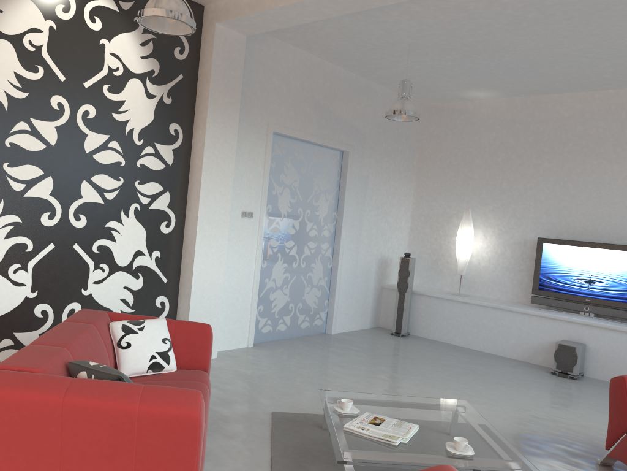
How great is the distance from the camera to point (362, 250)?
773 centimetres

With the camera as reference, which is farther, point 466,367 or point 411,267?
point 411,267

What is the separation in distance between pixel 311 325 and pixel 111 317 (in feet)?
12.1

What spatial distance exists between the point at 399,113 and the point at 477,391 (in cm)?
292

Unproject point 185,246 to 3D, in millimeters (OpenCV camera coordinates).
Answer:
(-1271, 106, 5382)

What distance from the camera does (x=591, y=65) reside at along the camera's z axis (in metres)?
5.99

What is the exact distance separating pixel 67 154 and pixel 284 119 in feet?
8.51

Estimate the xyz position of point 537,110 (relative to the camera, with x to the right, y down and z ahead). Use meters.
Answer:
(3.07, -1.71, 7.43)

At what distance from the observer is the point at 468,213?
302 inches

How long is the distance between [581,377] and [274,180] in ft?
13.9

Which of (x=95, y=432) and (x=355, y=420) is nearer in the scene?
(x=95, y=432)

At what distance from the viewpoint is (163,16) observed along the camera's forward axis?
3.48 m

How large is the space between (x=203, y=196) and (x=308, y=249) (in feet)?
6.73

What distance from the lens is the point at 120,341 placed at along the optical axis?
3.54 meters

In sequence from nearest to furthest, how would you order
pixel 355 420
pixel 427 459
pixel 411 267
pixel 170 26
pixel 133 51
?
pixel 427 459 → pixel 355 420 → pixel 170 26 → pixel 133 51 → pixel 411 267

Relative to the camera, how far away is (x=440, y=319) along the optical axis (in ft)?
24.9

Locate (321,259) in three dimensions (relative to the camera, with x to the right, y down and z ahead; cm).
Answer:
(10, 32, 719)

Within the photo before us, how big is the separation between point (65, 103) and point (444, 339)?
5543mm

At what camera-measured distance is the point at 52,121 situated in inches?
171

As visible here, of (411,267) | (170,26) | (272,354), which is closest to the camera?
(170,26)

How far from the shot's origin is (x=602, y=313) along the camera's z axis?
6581 millimetres

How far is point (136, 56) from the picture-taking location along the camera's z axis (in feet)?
15.9
